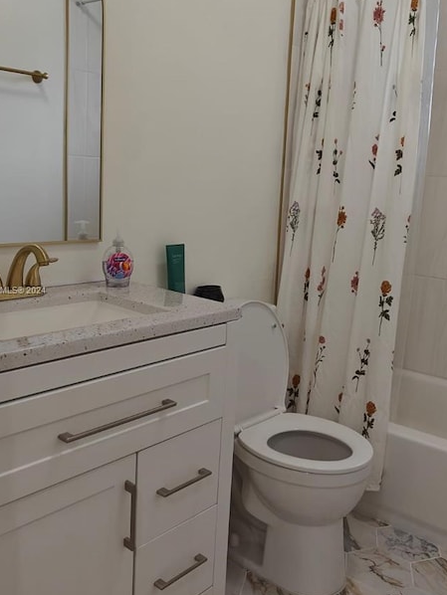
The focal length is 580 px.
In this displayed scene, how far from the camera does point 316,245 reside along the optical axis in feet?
7.32

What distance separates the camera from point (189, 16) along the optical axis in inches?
72.6

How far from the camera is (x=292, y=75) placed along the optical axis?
2.26m

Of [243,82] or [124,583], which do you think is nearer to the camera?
[124,583]

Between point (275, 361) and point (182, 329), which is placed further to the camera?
point (275, 361)

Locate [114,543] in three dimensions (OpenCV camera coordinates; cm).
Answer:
(-24, 54, 130)

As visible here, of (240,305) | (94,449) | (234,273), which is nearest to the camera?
(94,449)

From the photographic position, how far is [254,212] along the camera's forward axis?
2.24 m

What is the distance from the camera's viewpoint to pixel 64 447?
1.15 meters

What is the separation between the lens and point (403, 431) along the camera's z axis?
2163 millimetres

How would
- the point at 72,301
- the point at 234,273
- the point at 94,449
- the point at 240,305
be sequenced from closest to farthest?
1. the point at 94,449
2. the point at 72,301
3. the point at 240,305
4. the point at 234,273

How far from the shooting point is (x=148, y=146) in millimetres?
1800

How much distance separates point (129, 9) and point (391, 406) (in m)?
1.61

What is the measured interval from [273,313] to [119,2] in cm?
106

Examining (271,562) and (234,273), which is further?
(234,273)

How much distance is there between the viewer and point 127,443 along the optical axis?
128 centimetres

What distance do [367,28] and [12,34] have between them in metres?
1.23

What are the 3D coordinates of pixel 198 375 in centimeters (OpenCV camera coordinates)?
(-6, 19, 143)

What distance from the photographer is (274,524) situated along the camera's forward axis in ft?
6.10

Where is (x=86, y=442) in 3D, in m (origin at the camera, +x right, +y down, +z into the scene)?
(-0.28, 0.29, 1.19)

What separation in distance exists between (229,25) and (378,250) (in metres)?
0.94

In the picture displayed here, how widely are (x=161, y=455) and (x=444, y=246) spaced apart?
5.95 feet

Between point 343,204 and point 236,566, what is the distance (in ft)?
4.33
